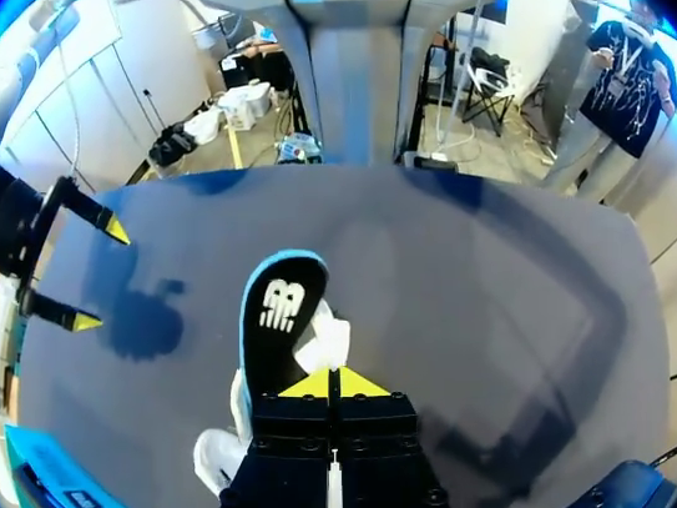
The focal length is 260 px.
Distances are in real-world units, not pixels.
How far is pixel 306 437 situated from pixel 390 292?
26.4 centimetres

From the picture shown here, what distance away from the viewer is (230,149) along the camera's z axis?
1.817m

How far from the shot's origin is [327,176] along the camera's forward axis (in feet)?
1.422

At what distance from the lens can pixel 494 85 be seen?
1435 millimetres

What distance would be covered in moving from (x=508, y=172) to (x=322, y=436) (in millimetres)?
1957

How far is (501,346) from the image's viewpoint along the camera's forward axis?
269mm

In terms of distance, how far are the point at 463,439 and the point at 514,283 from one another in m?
0.219

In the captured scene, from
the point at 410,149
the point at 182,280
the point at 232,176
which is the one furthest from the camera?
the point at 410,149

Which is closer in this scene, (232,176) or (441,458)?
(441,458)

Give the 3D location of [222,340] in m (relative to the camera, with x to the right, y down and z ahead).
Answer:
(-0.147, 0.108, 0.299)

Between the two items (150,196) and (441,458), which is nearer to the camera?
(441,458)

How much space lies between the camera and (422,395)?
9.92 inches

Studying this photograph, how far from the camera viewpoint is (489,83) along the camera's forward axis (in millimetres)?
1428

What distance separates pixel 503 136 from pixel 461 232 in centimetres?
205.2

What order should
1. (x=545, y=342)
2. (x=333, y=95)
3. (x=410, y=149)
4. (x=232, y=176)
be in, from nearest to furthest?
(x=545, y=342)
(x=232, y=176)
(x=333, y=95)
(x=410, y=149)

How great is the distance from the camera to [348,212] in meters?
0.389

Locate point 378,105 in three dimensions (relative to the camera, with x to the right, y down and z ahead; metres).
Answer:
(0.105, -0.393, 0.613)

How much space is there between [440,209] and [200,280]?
0.378 meters

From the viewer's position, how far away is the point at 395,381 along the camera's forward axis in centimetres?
26.3

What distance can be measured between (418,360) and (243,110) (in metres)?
2.169

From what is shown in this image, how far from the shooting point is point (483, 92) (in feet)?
4.904

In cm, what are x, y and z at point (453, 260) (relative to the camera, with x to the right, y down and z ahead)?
(15.7, 0.7, 33.7)
